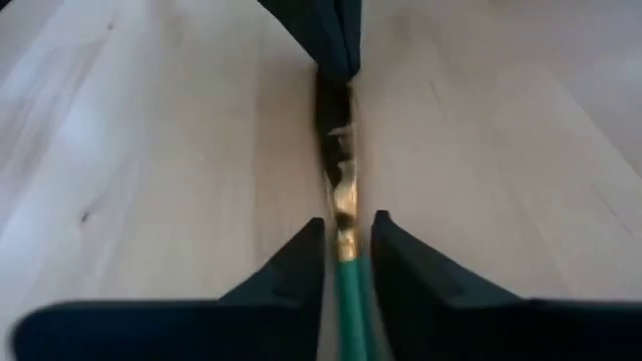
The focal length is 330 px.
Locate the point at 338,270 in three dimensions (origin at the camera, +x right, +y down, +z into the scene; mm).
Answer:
(5, 24, 88)

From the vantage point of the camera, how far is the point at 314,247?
0.082 m

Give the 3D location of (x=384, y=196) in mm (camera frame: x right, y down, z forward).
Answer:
(19, 5, 96)

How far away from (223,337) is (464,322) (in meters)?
0.039

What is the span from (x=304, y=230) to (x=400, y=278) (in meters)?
0.029

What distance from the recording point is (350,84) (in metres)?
0.117

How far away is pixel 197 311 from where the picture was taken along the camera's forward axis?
3.5 cm

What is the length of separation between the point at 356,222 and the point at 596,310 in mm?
60

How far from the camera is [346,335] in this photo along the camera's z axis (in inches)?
3.17

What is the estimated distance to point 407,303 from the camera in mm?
76

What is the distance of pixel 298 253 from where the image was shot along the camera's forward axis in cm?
7.8

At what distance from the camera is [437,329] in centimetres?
6.2

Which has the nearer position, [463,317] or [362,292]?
[463,317]

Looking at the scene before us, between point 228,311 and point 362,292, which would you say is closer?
point 228,311

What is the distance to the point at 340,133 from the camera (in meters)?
0.105

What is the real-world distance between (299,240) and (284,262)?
0.50 inches

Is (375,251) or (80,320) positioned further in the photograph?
(375,251)
